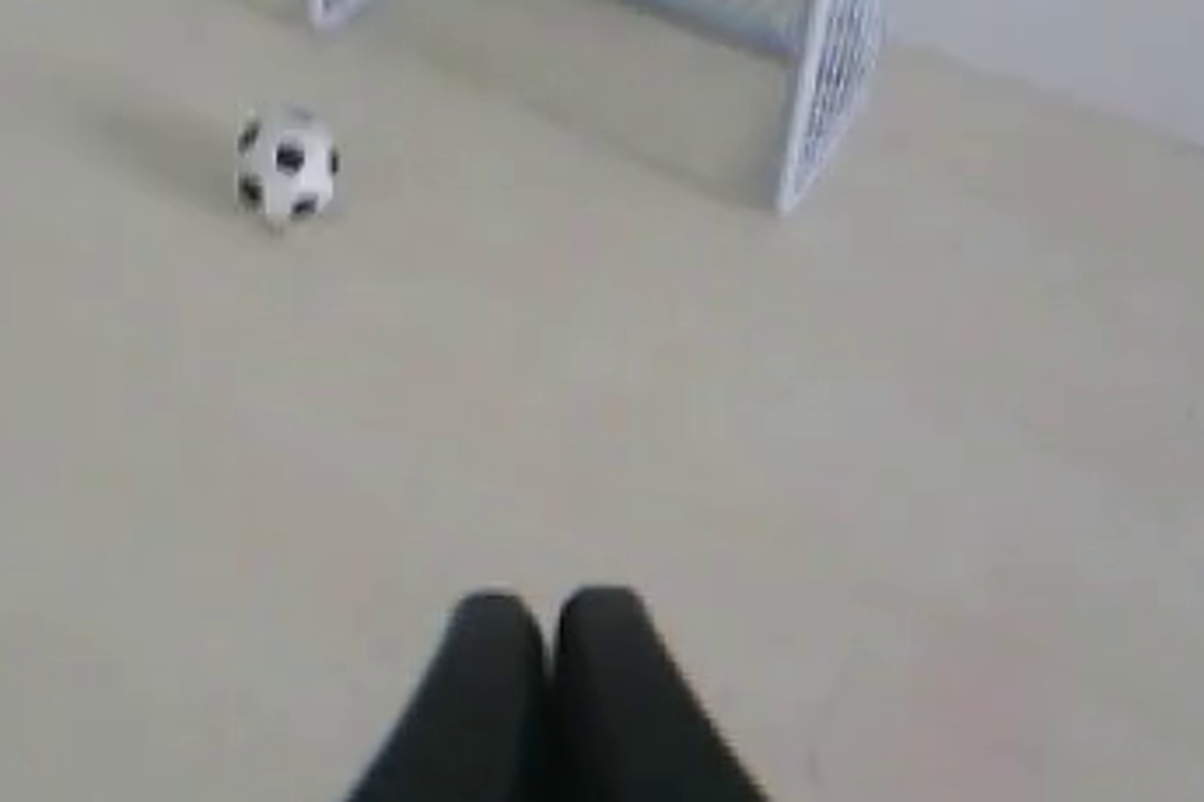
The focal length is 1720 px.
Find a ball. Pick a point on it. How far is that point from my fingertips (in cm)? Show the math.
Where the fingertips would meet: at (557, 712), depth ≈ 12.0 cm
Ball: at (285, 148), depth ≈ 58.6 cm
Forward = object depth - fingertip depth = 58.6 - 12.0 = 46.6 cm
Right of the fingertips ≈ -9.5 cm
Down from the fingertips ≈ -6.8 cm
Total distance = √(forward² + right² + down²) = √(46.6² + (-9.5)² + (-6.8)²) = 48.0 cm
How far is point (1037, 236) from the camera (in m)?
0.605
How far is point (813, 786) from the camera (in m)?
0.445
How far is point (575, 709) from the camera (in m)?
0.098
